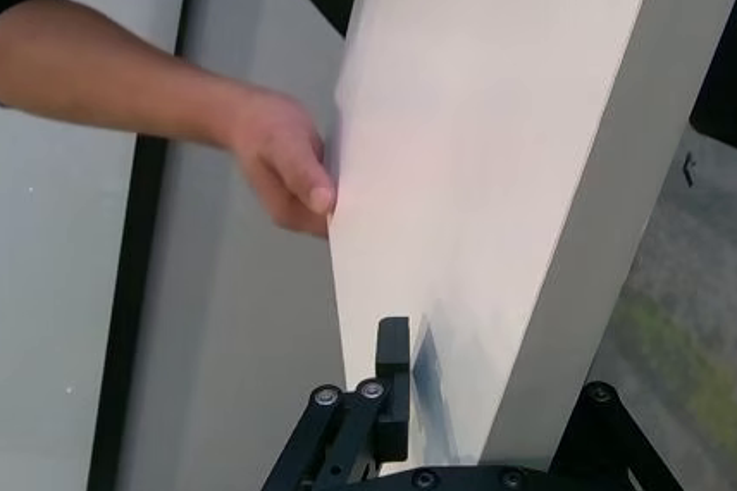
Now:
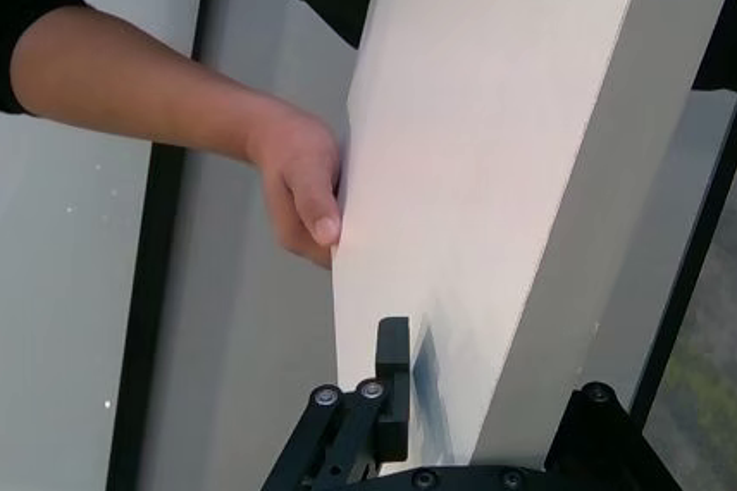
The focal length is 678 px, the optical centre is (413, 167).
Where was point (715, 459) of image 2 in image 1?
[653, 380]
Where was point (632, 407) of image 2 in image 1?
hidden
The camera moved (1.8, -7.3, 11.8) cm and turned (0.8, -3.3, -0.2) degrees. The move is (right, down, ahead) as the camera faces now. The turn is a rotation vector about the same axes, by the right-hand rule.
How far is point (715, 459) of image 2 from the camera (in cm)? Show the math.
In image 1: (653, 380)
Lens distortion: small
Corrected for the turn = (653, 380) rotated by (-0.8, 3.3, 0.2) degrees = (698, 396)
Disparity in y = 396 - 459 = -63 px
Pixels from centre = 396 - 167 = 229 px
Depth = (focal length * move down - pixels from centre * move ahead) / disparity = (678 * (-7.3) - 229 * 11.8) / (-63) = (-4949.4 - 2702.2) / (-63) = -7651.6 / (-63) = 121.5 cm
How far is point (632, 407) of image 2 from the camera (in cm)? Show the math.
In image 1: hidden, so can't triangulate
Depth ≈ 143.1 cm
